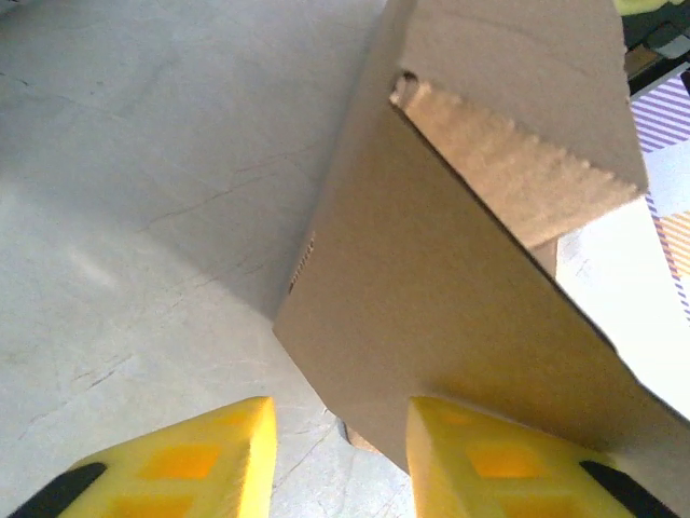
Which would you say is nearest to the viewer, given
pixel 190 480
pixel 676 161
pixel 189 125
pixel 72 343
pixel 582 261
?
pixel 190 480

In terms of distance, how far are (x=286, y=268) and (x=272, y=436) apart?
11.6 cm

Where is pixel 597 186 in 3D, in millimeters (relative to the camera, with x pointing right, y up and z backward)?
(37, 11, -59)

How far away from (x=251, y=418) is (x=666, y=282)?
59.1 centimetres

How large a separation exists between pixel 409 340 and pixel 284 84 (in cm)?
17.7

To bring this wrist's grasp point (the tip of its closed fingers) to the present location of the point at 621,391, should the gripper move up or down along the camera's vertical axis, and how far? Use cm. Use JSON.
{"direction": "up", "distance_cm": 1.7}

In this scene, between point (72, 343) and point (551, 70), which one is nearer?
point (551, 70)

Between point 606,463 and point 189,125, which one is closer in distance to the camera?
point 606,463

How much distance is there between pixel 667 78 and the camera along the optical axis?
162 mm

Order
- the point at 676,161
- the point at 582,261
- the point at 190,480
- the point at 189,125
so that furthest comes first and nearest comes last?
the point at 676,161, the point at 582,261, the point at 189,125, the point at 190,480

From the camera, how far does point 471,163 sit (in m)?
0.06

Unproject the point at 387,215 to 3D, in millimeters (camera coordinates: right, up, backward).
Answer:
(8, 7, -68)

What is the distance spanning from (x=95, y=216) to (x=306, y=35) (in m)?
0.15

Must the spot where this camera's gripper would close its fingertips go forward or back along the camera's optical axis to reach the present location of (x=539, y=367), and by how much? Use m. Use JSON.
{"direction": "back", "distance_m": 0.028}

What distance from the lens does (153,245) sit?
16.8 cm

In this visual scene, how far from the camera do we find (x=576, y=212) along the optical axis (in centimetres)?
6.3

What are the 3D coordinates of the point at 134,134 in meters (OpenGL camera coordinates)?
(-0.083, 0.051, -0.171)

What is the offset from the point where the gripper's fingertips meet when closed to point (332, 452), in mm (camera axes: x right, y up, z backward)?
(-4, -54, -104)

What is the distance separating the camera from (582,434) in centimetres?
6.7

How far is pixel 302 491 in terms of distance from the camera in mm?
184

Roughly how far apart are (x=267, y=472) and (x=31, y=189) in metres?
0.13

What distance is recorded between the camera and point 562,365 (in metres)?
0.06

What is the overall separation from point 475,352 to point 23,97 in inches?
6.86

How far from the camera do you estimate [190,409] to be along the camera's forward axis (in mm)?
164

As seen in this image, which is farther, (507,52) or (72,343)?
(72,343)

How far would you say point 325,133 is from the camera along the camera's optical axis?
231mm

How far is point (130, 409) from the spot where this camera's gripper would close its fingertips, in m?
0.10
